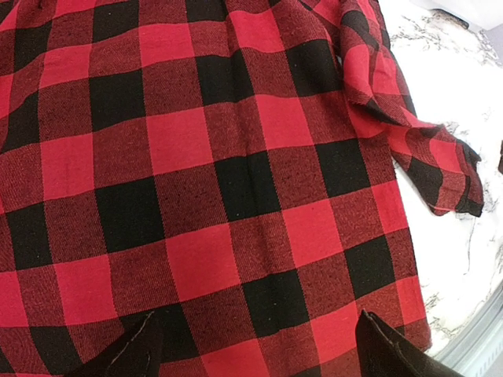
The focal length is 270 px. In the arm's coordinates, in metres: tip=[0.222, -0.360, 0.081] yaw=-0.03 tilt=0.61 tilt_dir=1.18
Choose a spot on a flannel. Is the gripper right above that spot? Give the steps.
Flannel: pixel (198, 149)
Where the gripper would land: (234, 293)
Gap right in the image ≈ -0.022 m
Gap up in the image ≈ 0.091 m
Image right, in the arm's axes = (cos(yaw), sin(yaw)) = (cos(-0.03), sin(-0.03)) = (1.000, -0.030)
Image up, in the arm's axes = (-sin(yaw), cos(yaw)) = (0.030, 1.000)
Move = gap right · image right + gap up · image up = -0.022 · (1.000, -0.030) + 0.091 · (0.030, 1.000) = (-0.019, 0.092) m
Target = tip + move = (0.222, -0.360) + (-0.019, 0.092) = (0.203, -0.268) m
Distance to move = √((-0.019)² + 0.092²) = 0.094 m
Lined up (within 0.02 m)? 0.094 ≥ 0.02, so no
